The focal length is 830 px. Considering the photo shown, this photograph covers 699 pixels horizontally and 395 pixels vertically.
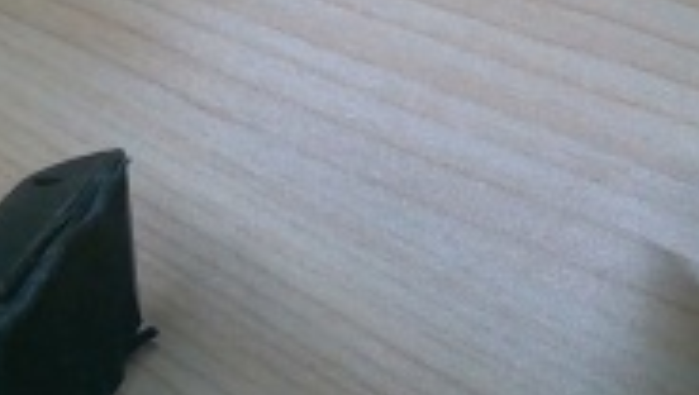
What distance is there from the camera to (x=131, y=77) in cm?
12.1

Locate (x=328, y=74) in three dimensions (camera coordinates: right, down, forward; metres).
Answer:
(-0.003, -0.018, 0.121)

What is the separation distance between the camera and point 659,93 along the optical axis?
0.12 m

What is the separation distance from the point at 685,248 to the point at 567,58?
0.03m

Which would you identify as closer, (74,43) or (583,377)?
(583,377)

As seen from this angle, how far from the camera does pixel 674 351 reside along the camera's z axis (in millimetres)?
102

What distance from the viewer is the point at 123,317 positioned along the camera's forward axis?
3.54 inches

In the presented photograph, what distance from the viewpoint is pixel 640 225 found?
109 millimetres

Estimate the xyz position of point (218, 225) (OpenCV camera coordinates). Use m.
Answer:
(-0.017, 0.004, 0.110)

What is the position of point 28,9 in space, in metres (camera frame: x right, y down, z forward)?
(-0.050, -0.029, 0.127)

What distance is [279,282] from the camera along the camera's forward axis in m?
0.11

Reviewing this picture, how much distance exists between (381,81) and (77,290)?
0.06 m

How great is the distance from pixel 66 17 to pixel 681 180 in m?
0.09

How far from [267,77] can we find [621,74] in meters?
0.05

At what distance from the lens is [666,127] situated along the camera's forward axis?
0.12m

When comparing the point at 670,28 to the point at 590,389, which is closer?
the point at 590,389

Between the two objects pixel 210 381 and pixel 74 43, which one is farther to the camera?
pixel 74 43

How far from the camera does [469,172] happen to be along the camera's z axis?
0.372 ft

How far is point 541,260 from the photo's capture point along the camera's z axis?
10.8cm
